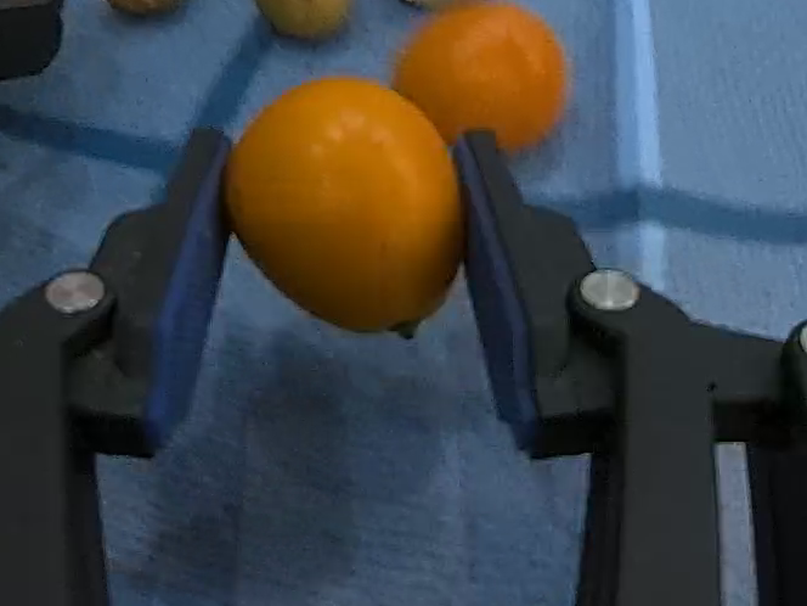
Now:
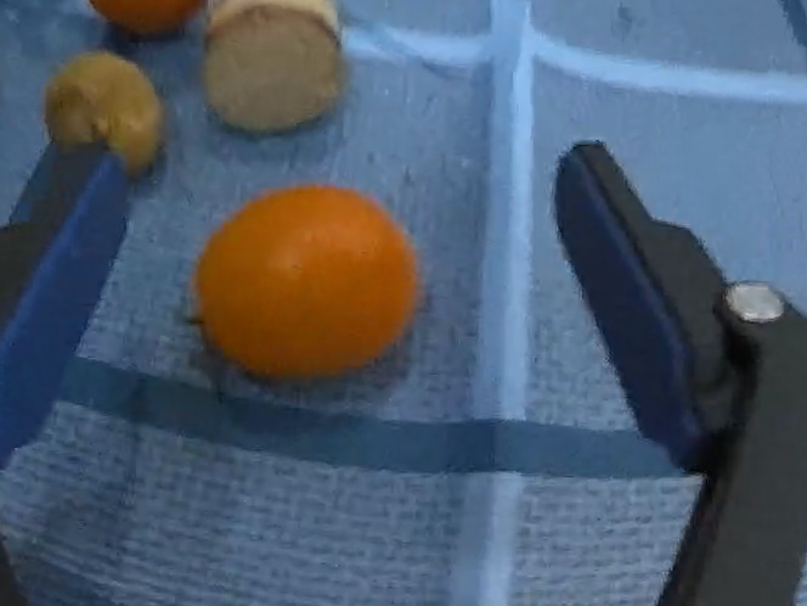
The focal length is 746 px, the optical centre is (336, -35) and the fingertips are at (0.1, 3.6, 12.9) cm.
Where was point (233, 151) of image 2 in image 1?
[408, 19]
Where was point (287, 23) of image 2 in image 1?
out of view
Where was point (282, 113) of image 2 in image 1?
out of view
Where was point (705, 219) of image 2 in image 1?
[794, 66]
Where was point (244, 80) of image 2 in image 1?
out of view
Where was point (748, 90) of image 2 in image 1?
out of view
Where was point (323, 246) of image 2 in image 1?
[498, 38]
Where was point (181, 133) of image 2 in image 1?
[363, 11]
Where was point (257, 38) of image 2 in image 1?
out of view
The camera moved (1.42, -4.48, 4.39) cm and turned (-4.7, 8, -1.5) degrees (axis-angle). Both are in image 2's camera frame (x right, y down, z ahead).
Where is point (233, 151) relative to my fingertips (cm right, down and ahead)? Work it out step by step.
Match in image 1: (408, 19)
Lens distortion: small
With the camera's turn undone = (408, 19) rotated by (4.7, -8, 1.5) degrees = (303, -42)
Disparity in y = -42 − 151 = -193 px
Pixels from centre = -42 − (-35) = -7 px
Depth = (focal length × move down − pixels from centre × move ahead) ÷ disparity = (746 × (-4.48) − (-7) × 4.39) ÷ (-193) = (-3342.08 − (-30.73)) ÷ (-193) = -3311.35 ÷ (-193) = 17.2 cm
Right of the camera = (x − centre x) × depth ÷ focal length = (233 − 336) × 17.2 ÷ 746 = -2.4 cm
Down from the camera = (y − centre y) × depth ÷ focal length = (151 − (-35)) × 17.2 ÷ 746 = 4.3 cm
Offset = (right, down, depth) − fingertips = (-2.4, 4.3, 17.2) − (0.1, 3.6, 12.9) = (-2.5, 0.7, 4.3) cm
Would closing now pinch that exact spot? no
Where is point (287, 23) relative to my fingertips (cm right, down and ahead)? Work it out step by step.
Match in image 1: out of view, so can't triangulate
Depth by eye ≈ 16.0 cm
Right of the camera = (x − centre x) × depth ÷ focal length = (287 − 336) × 16.0 ÷ 746 = -1.1 cm
Down from the camera = (y − centre y) × depth ÷ focal length = (23 − (-35)) × 16.0 ÷ 746 = 1.2 cm
Offset = (right, down, depth) − fingertips = (-1.1, 1.2, 16.0) − (0.1, 3.6, 12.9) = (-1.2, -2.4, 3.1) cm
Would closing now pinch that exact spot? no
